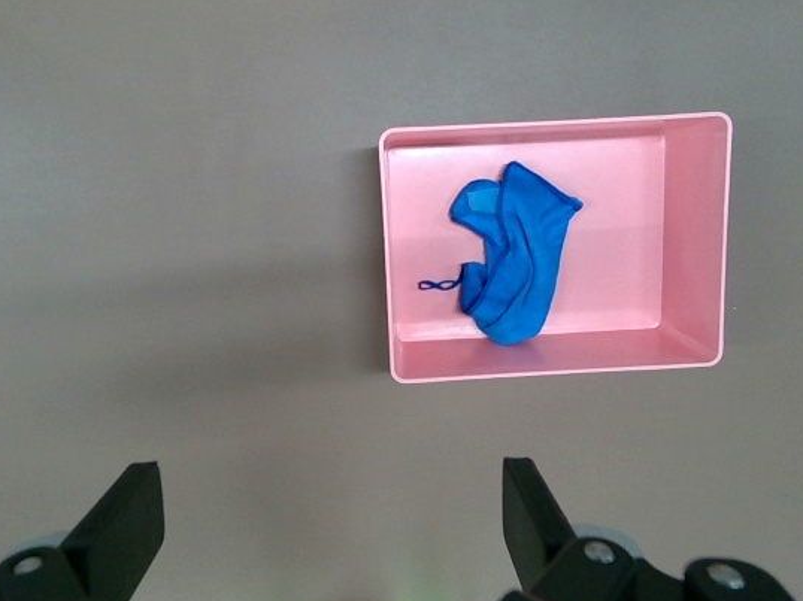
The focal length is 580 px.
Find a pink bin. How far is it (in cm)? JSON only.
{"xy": [641, 291], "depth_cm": 63.8}
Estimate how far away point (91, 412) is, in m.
0.66
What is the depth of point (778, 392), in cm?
65.4
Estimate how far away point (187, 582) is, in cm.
69.5
